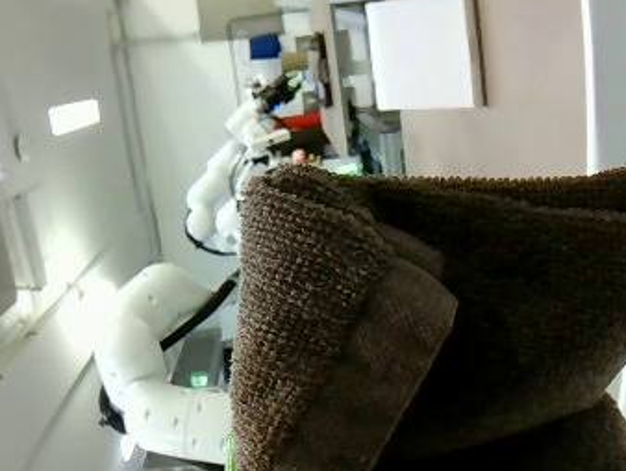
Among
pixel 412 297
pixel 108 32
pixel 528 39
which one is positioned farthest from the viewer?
pixel 108 32

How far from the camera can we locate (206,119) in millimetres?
5947

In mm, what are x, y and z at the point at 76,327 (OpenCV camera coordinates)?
(-1543, 596, 4211)

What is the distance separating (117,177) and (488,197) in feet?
18.632

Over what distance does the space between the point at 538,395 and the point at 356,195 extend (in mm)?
52

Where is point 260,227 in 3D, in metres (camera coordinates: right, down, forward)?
(-0.009, -0.001, 0.113)

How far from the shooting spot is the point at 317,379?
4.24 inches

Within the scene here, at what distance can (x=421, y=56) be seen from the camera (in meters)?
0.632

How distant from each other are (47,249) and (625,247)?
4195 millimetres

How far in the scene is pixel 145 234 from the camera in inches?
229.22

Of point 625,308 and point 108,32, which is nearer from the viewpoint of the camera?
point 625,308

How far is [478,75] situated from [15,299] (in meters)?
3.372

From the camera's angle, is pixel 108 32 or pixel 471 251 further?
pixel 108 32

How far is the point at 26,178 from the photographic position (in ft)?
12.356

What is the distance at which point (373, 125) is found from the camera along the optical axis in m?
2.677

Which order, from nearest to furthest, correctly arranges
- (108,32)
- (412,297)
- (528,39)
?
(412,297) → (528,39) → (108,32)

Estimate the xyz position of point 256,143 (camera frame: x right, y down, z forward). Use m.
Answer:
(-0.215, -0.354, 2.585)

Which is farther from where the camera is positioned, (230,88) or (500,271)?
(230,88)

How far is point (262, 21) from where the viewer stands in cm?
583.3

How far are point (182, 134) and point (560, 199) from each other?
6028 mm

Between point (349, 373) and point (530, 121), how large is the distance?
1.435ft

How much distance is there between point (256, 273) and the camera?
113 millimetres

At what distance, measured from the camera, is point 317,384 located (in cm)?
10.8
